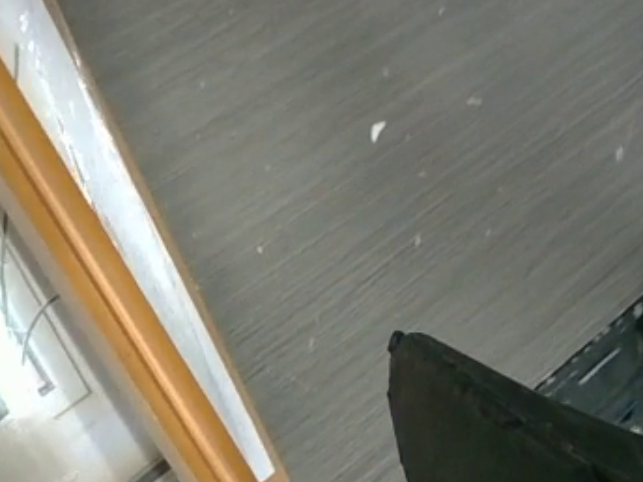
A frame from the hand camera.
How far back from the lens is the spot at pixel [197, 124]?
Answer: 336 millimetres from the camera.
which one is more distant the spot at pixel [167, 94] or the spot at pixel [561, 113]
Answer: The more distant is the spot at pixel [561, 113].
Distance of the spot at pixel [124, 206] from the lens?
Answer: The camera is 316 millimetres from the spot at pixel [124, 206].
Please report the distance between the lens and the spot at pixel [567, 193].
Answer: The camera is 492 millimetres from the spot at pixel [567, 193].
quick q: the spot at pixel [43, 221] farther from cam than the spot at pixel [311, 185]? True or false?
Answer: false
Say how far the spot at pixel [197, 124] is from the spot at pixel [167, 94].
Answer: Around 19 millimetres, point to point.
